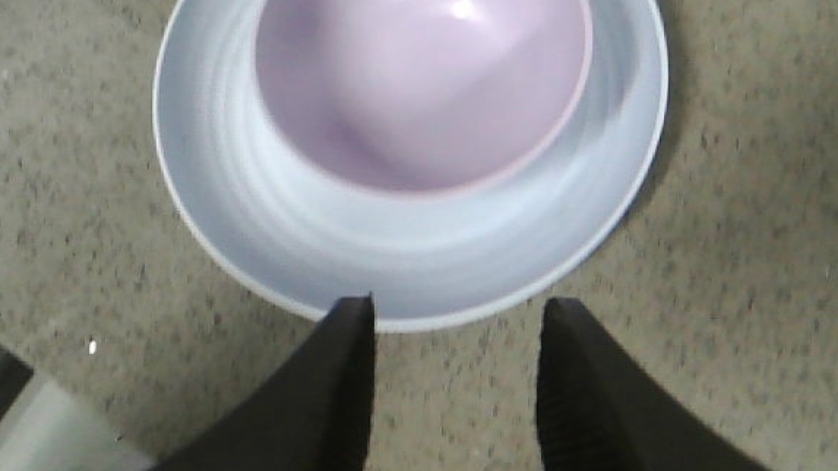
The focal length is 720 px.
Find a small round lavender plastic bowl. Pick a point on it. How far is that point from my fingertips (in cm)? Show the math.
Where the fingertips would meet: pixel (463, 351), depth ≈ 12.0 cm
Small round lavender plastic bowl: pixel (424, 32), depth ≈ 33.0 cm
Ahead = object depth − fingertip depth = 33.0 − 12.0 = 21.0 cm
Right of the fingertips ≈ -1.8 cm
Down from the fingertips ≈ -9.4 cm
Distance = √(ahead² + right² + down²) = √(21.0² + (-1.8)² + (-9.4)²) = 23.1 cm
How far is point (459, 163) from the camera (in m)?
0.309
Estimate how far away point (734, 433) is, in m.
0.270
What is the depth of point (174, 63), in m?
0.318
